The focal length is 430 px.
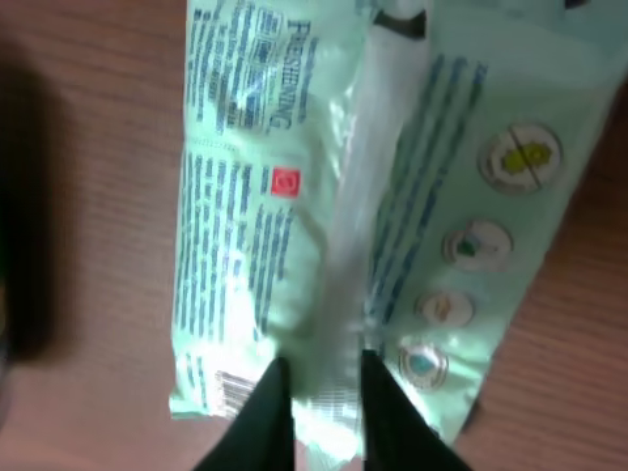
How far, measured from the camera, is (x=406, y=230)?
0.081 meters

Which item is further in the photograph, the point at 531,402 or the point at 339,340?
the point at 531,402

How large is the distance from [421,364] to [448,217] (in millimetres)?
41

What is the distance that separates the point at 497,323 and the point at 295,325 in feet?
0.152

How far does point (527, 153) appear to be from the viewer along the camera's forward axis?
72 mm

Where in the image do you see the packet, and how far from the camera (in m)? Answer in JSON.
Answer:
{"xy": [254, 196], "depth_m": 0.082}

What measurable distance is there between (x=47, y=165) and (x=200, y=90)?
2.75 inches

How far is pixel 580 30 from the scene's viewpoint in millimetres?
69

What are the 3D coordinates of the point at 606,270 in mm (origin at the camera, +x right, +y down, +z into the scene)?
(69, 8, 99)

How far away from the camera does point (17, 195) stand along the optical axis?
0.127 metres

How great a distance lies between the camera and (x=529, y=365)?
11.3 cm

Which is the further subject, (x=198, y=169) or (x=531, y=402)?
(x=531, y=402)

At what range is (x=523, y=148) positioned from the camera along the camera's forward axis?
71 millimetres

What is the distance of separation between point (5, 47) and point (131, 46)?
0.036 m

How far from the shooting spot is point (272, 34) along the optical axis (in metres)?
0.071

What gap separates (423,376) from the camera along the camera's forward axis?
0.105 m

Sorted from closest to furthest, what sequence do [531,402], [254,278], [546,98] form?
[546,98]
[254,278]
[531,402]

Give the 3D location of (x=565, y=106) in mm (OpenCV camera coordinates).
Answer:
(41, -21, 68)
